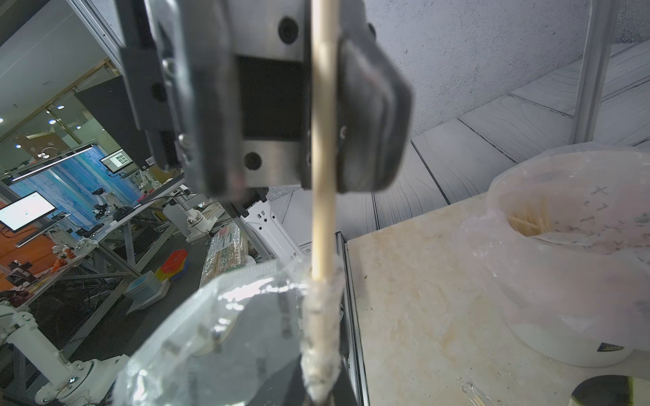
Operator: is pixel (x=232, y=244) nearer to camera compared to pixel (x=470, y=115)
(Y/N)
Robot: N
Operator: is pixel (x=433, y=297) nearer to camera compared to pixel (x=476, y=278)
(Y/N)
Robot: N
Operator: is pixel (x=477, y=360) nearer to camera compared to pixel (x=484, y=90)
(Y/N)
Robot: Y
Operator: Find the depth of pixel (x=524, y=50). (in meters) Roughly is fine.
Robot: ~0.52 metres
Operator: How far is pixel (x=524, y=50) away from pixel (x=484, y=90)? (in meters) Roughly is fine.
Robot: ~0.09 metres
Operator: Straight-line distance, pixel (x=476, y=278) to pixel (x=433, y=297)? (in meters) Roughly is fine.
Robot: ~0.19 metres
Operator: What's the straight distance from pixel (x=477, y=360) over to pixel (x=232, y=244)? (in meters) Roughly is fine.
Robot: ~0.75 metres
